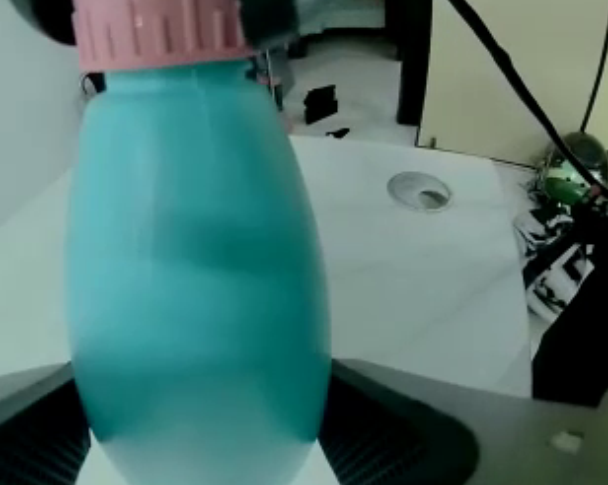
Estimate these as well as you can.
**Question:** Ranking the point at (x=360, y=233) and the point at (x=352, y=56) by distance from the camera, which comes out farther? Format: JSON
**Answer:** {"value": "point at (x=352, y=56)"}

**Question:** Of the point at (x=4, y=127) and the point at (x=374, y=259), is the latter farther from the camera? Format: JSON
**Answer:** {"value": false}

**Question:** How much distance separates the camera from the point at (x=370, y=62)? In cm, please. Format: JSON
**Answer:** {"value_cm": 293.0}

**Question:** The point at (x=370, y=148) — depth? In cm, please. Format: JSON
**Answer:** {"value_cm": 37.4}

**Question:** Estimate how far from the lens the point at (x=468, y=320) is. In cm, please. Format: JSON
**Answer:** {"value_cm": 21.9}

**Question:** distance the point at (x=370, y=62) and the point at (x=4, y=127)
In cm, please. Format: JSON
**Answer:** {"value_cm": 325.2}

